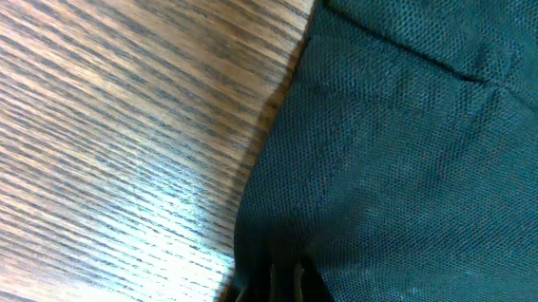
The black fabric at (417,161), left of the hand or right of it?
=> right
20 mm forward along the gripper axis — would that still leave it short of the black fabric at (417,161)? True or false?
=> false
